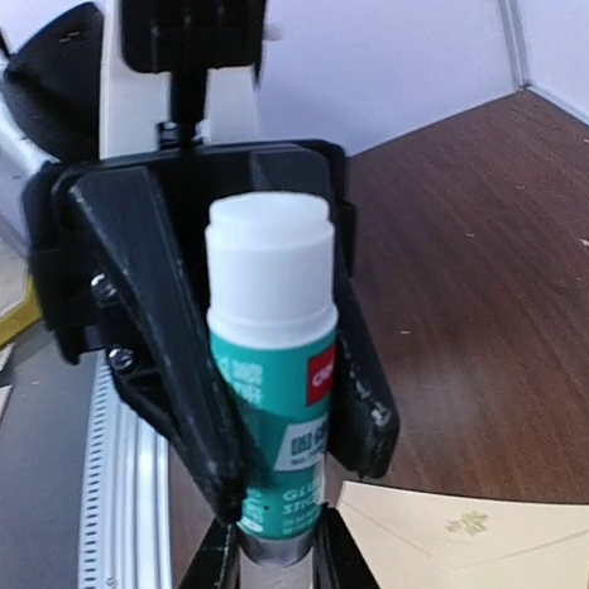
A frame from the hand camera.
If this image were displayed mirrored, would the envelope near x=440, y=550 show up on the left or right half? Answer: Left
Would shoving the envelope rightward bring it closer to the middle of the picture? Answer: No
